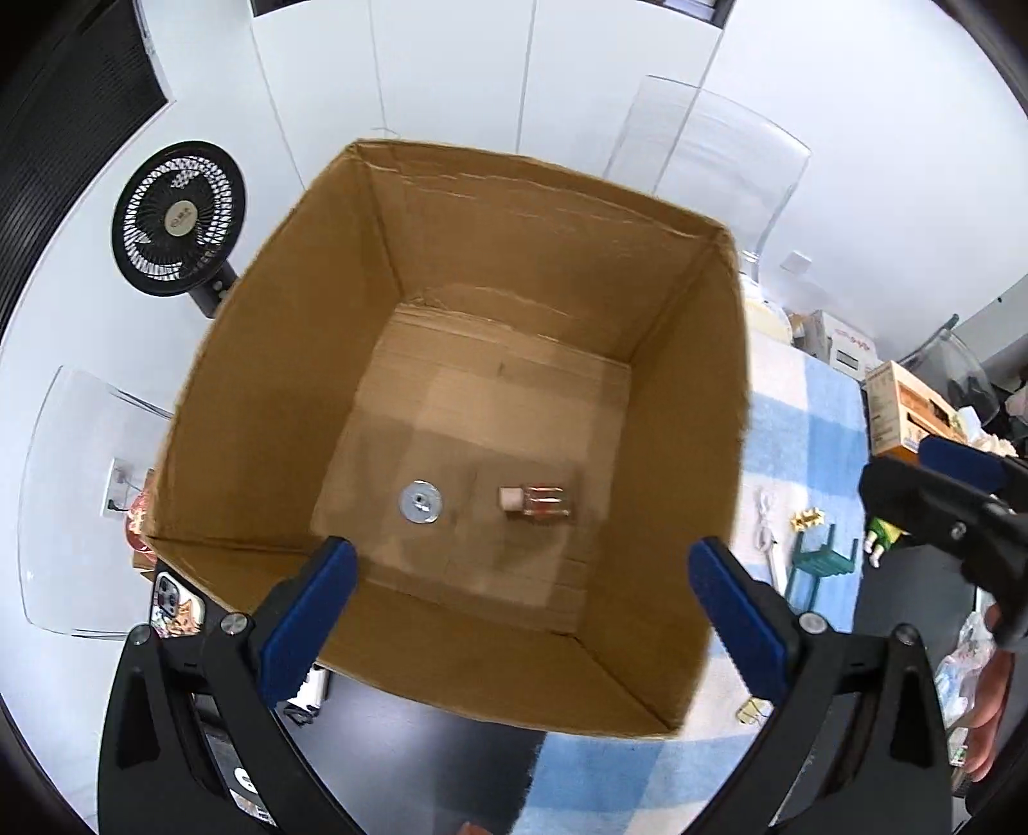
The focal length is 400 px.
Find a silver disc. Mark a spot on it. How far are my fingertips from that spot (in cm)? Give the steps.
Where the fingertips would meet: pixel (521, 526), depth: about 13.1 cm
Silver disc: pixel (421, 501), depth: about 34.2 cm
Forward = object depth - fingertip depth = 34.2 - 13.1 = 21.1 cm
Right of the fingertips: about -9.0 cm
Down from the fingertips: about 3.5 cm
Total distance = sqrt(forward^2 + right^2 + down^2) = sqrt(21.1^2 + (-9.0)^2 + 3.5^2) = 23.2 cm
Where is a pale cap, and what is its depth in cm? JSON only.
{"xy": [512, 500], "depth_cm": 32.7}
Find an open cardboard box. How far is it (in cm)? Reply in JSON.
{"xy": [270, 360], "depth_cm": 21.9}
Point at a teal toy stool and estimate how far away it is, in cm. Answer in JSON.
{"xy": [823, 562], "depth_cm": 31.3}
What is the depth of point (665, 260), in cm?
25.9
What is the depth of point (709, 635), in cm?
13.2
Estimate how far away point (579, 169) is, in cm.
98.5
